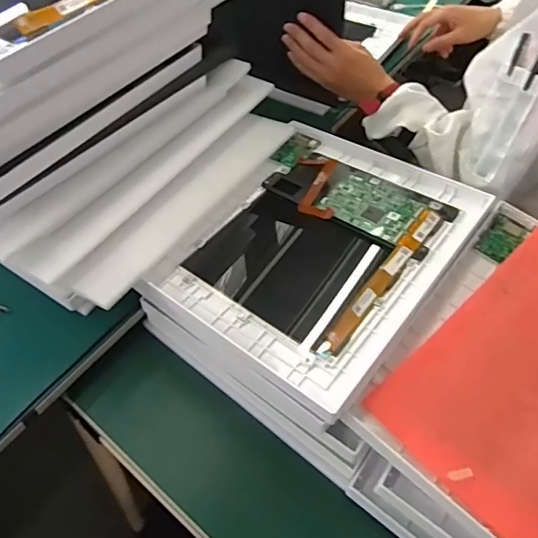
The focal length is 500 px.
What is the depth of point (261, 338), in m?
0.495
